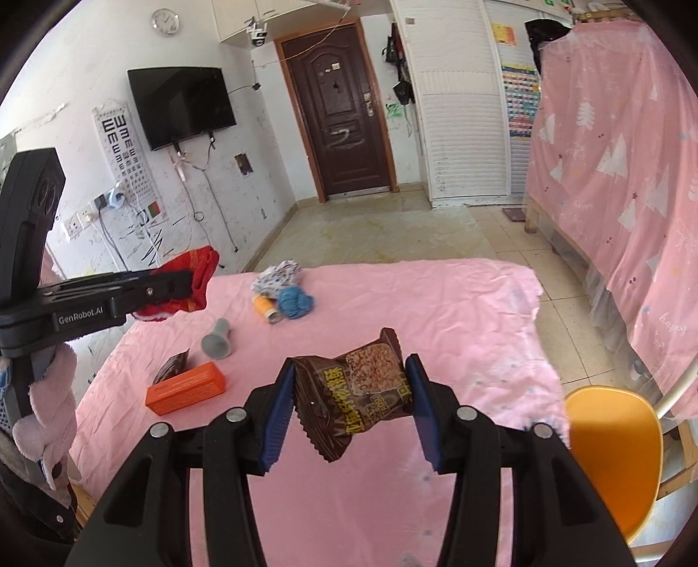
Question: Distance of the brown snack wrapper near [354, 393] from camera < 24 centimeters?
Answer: Yes

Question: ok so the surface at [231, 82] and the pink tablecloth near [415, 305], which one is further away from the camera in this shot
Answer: Looks like the surface at [231, 82].

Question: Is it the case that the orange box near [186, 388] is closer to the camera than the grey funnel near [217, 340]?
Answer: Yes

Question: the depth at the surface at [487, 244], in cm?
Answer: I'd say 163.1 centimeters.

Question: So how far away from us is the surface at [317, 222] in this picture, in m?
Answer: 2.464 meters from the camera.

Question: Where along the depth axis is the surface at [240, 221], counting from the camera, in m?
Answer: About 1.876 meters.

